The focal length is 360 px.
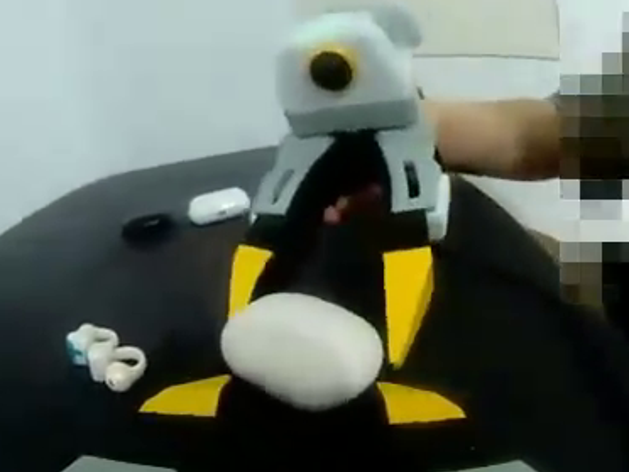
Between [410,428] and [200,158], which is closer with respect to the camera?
[410,428]

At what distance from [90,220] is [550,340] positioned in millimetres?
479

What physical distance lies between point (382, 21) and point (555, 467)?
0.205 metres

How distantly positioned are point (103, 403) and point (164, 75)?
657 mm

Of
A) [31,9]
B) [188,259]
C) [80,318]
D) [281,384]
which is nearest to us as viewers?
[281,384]

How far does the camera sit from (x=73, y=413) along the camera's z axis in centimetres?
11.8

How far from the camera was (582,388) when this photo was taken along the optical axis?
98mm

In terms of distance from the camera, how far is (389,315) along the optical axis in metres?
0.130

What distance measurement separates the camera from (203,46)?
0.593 metres

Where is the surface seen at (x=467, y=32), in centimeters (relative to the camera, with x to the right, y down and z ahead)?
(31.5, -40.7, 59.4)

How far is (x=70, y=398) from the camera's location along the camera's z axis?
0.126m

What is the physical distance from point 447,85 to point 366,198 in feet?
1.857

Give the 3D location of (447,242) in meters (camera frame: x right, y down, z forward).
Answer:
(0.088, 0.005, 0.227)

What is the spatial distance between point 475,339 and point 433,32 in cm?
65.8

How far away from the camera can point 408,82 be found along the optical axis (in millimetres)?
169

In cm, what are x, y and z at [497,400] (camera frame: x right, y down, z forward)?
(6.6, 6.0, 10.7)

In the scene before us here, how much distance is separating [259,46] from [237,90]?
96mm

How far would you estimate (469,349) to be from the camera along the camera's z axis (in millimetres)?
135

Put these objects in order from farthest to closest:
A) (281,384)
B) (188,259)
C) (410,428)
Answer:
(188,259) → (281,384) → (410,428)

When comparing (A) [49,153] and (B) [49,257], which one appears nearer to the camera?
(B) [49,257]

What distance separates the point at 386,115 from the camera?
0.183 meters

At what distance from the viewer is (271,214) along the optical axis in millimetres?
182

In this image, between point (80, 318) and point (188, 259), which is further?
point (188, 259)
